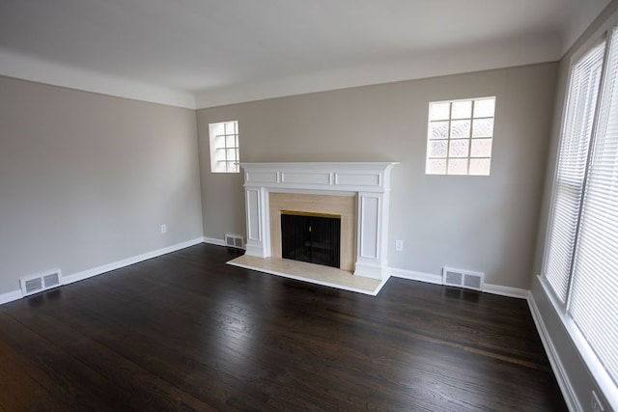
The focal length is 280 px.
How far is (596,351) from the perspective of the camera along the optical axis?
150cm

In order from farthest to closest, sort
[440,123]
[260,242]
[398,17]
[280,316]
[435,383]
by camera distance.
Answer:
[260,242] → [440,123] → [280,316] → [398,17] → [435,383]

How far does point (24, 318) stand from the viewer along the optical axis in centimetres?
268

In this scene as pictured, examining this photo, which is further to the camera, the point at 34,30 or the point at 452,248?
the point at 452,248

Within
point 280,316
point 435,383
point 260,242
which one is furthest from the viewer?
point 260,242

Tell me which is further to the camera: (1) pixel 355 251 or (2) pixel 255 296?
(1) pixel 355 251

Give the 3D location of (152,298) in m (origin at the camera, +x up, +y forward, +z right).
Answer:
(-1.00, 3.07, -1.69)

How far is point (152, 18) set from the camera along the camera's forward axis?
2.24m

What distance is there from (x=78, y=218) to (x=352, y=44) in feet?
12.4

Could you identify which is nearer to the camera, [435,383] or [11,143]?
[435,383]

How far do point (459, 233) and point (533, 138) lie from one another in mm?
1161

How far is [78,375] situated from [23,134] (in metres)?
2.63

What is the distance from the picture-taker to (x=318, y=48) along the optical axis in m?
2.91

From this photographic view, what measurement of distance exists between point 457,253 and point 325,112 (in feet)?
7.70

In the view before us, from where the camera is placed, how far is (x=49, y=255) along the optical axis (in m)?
3.29

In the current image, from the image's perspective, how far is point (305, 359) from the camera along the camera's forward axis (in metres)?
2.10

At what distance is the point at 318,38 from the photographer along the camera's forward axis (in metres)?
2.65

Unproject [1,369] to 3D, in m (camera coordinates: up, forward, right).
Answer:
(-1.16, 2.03, -2.19)

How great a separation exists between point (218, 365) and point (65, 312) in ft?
6.25

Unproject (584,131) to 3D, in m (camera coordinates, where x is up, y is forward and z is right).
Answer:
(0.50, 1.93, 1.87)

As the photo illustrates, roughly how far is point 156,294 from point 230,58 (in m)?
2.74

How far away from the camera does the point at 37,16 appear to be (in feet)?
7.09

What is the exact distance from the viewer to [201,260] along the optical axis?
4215 millimetres
